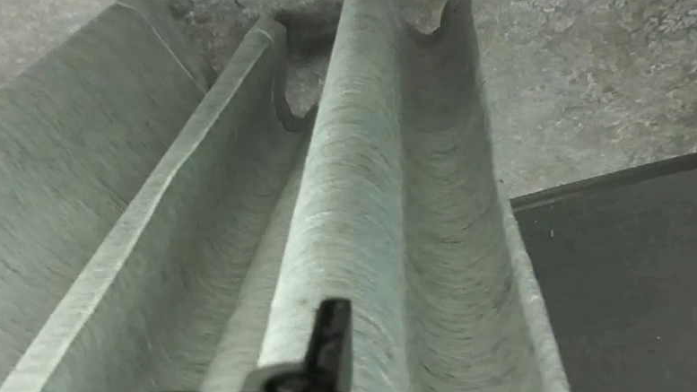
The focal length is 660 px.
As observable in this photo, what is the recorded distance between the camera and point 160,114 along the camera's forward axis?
3.206ft

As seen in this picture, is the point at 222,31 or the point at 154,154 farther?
the point at 222,31

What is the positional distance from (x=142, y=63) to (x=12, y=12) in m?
0.468

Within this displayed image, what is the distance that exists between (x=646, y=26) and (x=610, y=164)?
296mm

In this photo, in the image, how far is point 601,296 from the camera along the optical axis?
1.585 metres

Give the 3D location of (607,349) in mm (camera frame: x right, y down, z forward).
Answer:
(684, 404, 1671)

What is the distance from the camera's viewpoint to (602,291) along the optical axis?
157.5cm

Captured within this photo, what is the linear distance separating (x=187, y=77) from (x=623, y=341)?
1260mm

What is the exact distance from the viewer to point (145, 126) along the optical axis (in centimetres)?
92.7

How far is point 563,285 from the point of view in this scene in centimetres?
156.9

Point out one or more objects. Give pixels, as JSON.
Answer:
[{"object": "curtain", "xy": [361, 208]}]

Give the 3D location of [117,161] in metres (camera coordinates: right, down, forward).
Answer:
(-0.280, -0.041, 0.832)

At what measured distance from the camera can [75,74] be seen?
34.22 inches

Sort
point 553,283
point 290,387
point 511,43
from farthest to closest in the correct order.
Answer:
point 553,283 → point 511,43 → point 290,387

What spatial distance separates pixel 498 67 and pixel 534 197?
33.2 cm

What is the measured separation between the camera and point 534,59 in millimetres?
1287

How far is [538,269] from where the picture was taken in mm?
1549

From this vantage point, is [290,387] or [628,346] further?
[628,346]
